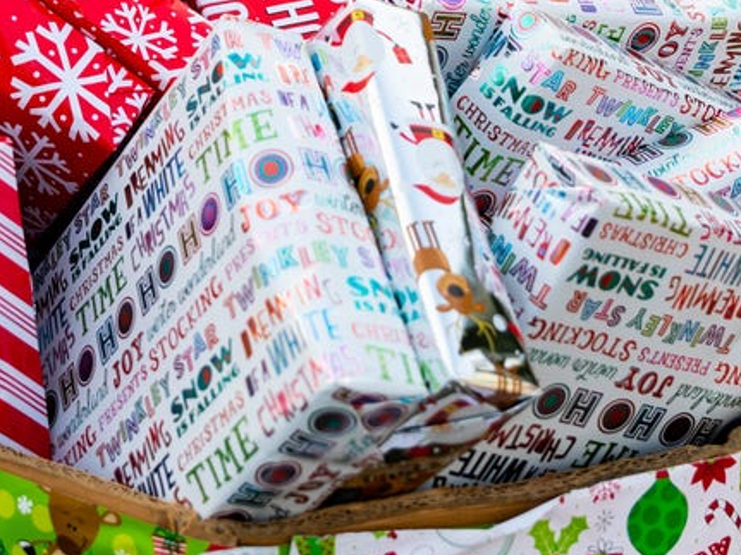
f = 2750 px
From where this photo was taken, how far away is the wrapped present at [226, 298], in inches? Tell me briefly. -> In camera coordinates, the wrapped present at [226, 298] has a depth of 66.3 in.
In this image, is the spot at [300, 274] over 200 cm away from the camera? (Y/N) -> N
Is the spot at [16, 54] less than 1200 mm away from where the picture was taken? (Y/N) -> N
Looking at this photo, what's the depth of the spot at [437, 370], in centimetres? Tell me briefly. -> The distance from the camera to the spot at [437, 370] is 159.6 cm.
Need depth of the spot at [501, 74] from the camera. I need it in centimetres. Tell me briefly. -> The spot at [501, 74] is at a depth of 185.8 cm.
